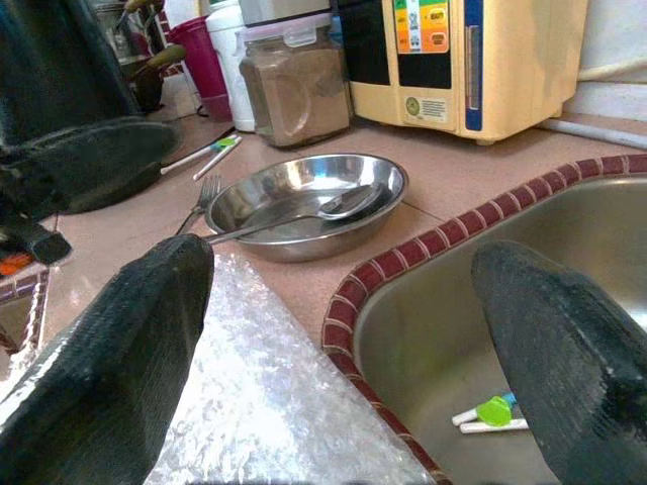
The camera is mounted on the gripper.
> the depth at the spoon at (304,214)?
Roughly 34 cm
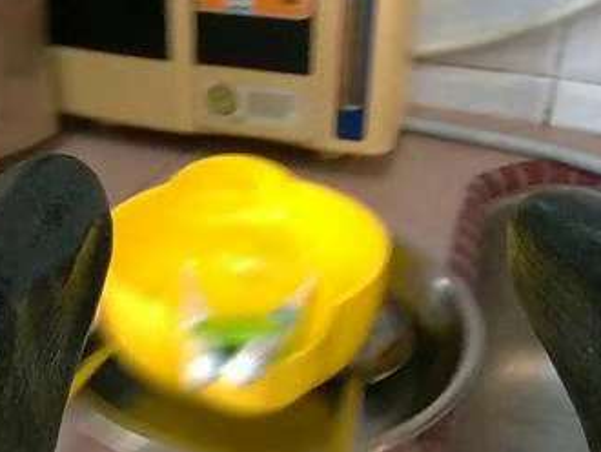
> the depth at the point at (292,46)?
Roughly 40 cm
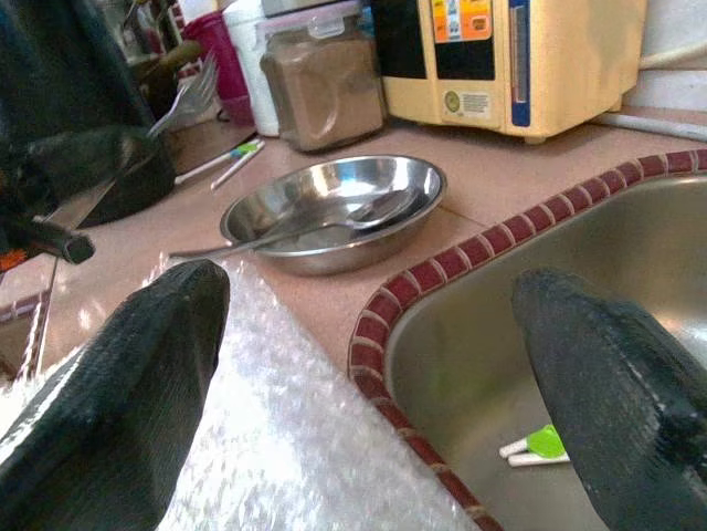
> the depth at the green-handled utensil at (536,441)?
Roughly 32 cm
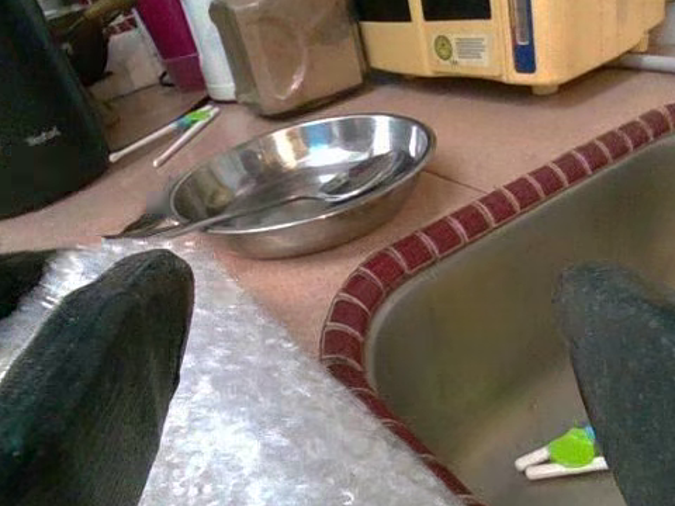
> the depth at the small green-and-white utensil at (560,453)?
Roughly 33 cm
